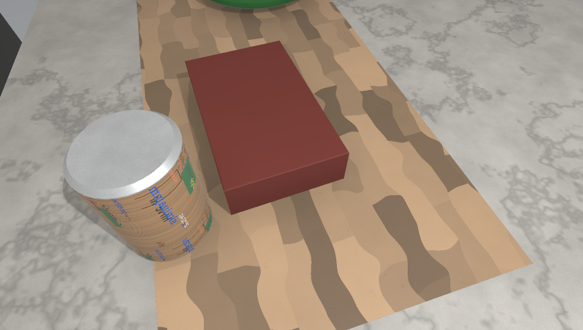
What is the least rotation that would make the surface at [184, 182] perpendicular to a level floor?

0°

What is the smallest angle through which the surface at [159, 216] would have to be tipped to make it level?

90°

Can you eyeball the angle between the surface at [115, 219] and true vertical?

0°

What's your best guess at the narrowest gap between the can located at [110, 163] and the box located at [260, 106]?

1.5 cm

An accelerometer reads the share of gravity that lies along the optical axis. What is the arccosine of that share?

37°

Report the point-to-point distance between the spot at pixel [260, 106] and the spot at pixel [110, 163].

16.2 cm

